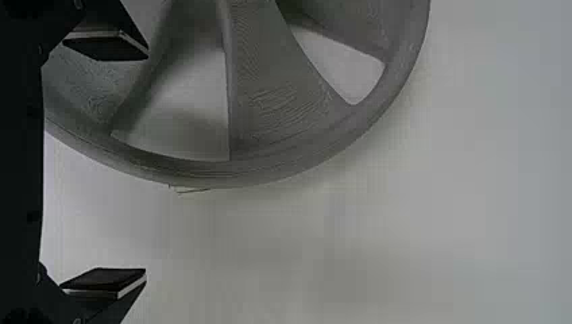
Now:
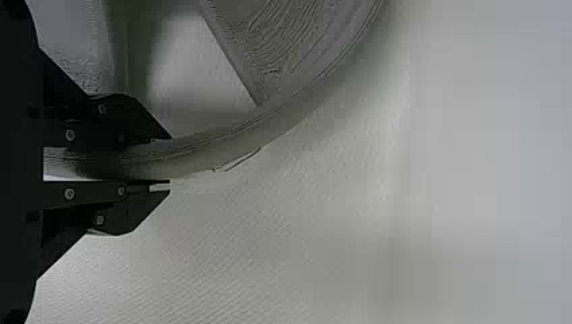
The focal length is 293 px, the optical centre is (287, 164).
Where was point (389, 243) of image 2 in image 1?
[326, 242]
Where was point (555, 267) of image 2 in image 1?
[456, 258]
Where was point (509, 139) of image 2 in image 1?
[422, 155]
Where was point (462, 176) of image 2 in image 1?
[385, 185]
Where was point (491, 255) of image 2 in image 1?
[408, 250]
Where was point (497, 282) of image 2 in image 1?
[412, 272]
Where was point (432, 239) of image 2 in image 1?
[361, 238]
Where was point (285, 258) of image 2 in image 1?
[238, 257]
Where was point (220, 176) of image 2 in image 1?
[181, 187]
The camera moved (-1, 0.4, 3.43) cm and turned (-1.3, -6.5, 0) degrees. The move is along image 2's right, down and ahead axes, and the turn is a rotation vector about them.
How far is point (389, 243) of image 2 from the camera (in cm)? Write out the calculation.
In image 1: (326, 242)
Lens distortion: small
Corrected for the turn = (326, 242) rotated by (1.3, 6.5, 0) degrees = (360, 237)
Shift in x = 360 - 389 = -29 px
Pixels from centre = 360 - 287 = 73 px
Depth = (focal length * move right - pixels from centre * move ahead) / shift = (293 * (-1) - 73 * 3.43) / (-29) = (-293 - 250.39) / (-29) = -543.39 / (-29) = 18.7 cm
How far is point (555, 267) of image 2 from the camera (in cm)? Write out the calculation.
In image 1: (456, 258)
Lens distortion: small
Corrected for the turn = (456, 258) rotated by (1.3, 6.5, 0) degrees = (502, 258)
Shift in x = 502 - 555 = -53 px
Pixels from centre = 502 - 287 = 215 px
Depth = (focal length * move right - pixels from centre * move ahead) / shift = (293 * (-1) - 215 * 3.43) / (-53) = (-293 - 737.45) / (-53) = -1030.45 / (-53) = 19.4 cm
